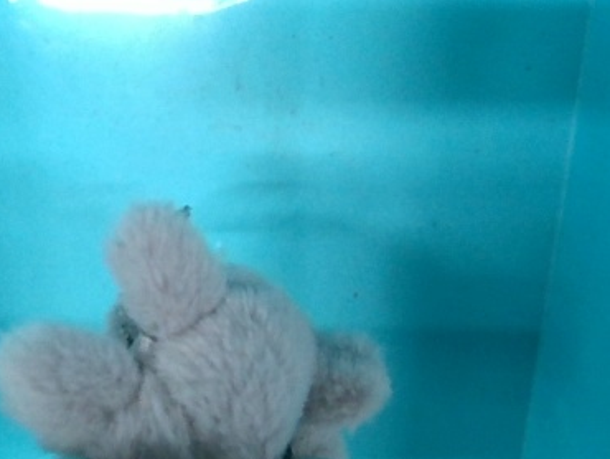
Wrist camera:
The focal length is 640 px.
- What distance separates the surface at x=427, y=5 from the camera in centimetres? Tell me briefly.
- The surface at x=427, y=5 sits 19.3 centimeters from the camera.
- From the camera, how far is the surface at x=345, y=30 in centimetres? Use a full sentence.
- Looking through the camera, the surface at x=345, y=30 is about 19.5 centimeters away.
- what's the gap in depth from the surface at x=353, y=367 to the surface at x=592, y=421
(in centimetres) Use a full sentence.
- The additional distance from the camera to the surface at x=592, y=421, beyond the surface at x=353, y=367, is 5.1 centimeters.
- need distance the surface at x=427, y=5 to the surface at x=154, y=185
(in centimetres) Use a full sentence.
- Measured in 3D, the distance from the surface at x=427, y=5 to the surface at x=154, y=185 is 10.3 centimeters.
- Camera distance of the surface at x=563, y=134 in centimetres? Use a full sentence.
- Looking through the camera, the surface at x=563, y=134 is about 20.6 centimeters away.
- Roughly how far is the surface at x=563, y=134 from the surface at x=408, y=20 in the actual scene in centimetres? Use a full sentence.
- The estimated distance from the surface at x=408, y=20 to the surface at x=563, y=134 is 6.1 centimeters.
- Looking at this photo, what's the depth of the surface at x=154, y=185 in centimetres? Tell me briefly.
- The surface at x=154, y=185 is at a depth of 21.1 centimeters.
